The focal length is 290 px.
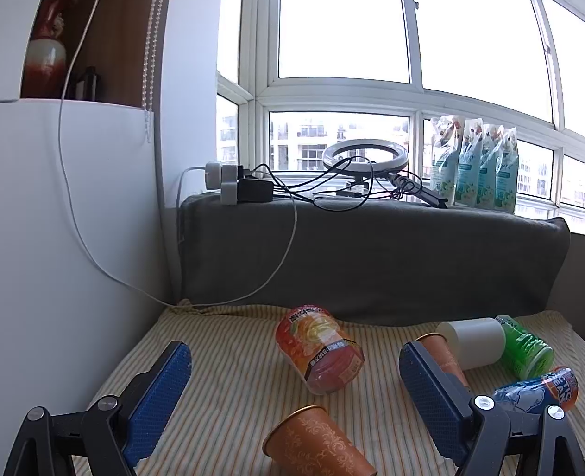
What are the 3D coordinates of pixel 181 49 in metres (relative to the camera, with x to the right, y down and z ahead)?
(-0.250, -0.435, 0.509)

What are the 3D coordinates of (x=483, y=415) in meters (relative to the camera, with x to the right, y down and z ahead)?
(0.054, 0.049, 0.055)

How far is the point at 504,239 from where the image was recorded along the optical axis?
44.1 centimetres

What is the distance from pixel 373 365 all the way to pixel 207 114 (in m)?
0.704

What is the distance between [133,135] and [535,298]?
0.873 m

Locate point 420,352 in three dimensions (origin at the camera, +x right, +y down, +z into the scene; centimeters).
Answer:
(4.8, 4.2, 9.2)

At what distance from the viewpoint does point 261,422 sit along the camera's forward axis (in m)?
0.265

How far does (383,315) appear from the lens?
489mm

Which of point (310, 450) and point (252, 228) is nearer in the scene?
point (310, 450)

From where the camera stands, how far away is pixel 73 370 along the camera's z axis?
273 millimetres

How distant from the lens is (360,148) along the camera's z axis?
0.853 metres

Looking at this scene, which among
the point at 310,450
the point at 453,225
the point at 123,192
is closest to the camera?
the point at 310,450

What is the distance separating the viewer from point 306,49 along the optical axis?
108.7 cm

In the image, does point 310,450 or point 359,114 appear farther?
point 359,114

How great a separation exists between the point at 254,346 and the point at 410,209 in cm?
34.1

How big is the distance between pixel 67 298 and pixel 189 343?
201 millimetres

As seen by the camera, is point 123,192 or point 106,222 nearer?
point 106,222

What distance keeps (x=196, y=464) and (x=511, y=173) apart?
0.842m

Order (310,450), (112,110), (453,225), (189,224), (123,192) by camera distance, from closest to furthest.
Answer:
(310,450), (112,110), (123,192), (453,225), (189,224)

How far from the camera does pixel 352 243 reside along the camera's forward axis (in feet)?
1.560

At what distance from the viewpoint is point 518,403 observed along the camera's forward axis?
183 mm

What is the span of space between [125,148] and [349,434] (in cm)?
52.3

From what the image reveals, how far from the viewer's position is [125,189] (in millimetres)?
421
